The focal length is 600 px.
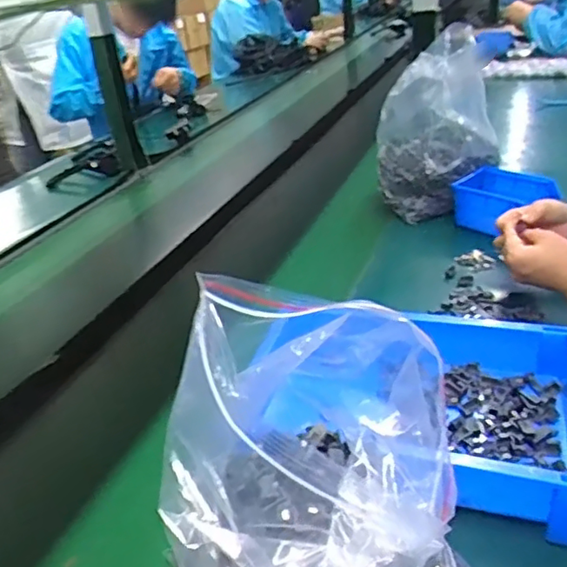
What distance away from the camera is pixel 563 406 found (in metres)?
0.57

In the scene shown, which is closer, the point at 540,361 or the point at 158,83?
the point at 540,361

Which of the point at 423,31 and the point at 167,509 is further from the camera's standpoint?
the point at 423,31

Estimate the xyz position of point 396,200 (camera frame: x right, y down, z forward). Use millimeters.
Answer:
(195, -143, 1026)

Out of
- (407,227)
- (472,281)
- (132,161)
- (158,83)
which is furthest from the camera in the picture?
(158,83)

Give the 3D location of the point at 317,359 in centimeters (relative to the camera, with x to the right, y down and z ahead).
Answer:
(2.4, 5.4, 42.4)

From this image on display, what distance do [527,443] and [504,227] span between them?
308 mm

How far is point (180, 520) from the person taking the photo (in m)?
0.34

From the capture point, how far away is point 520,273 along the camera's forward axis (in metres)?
0.72

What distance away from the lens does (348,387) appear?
41.9cm

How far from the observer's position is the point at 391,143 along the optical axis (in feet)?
3.40

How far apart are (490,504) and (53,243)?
99.4cm

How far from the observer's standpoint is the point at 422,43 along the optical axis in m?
1.08

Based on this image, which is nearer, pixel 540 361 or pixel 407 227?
pixel 540 361

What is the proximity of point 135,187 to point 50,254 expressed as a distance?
37.1 centimetres

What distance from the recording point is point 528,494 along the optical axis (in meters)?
0.46

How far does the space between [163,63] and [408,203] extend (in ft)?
5.04

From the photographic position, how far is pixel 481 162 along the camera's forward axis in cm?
98.4

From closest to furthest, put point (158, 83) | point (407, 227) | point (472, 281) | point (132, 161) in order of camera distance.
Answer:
point (472, 281)
point (407, 227)
point (132, 161)
point (158, 83)

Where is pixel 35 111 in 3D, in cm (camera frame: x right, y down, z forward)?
(-107.1, -74.1, 257.5)

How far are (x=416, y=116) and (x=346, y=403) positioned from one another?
28.30 inches

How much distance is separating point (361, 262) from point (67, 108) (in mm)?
1518

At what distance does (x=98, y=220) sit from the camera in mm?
1317
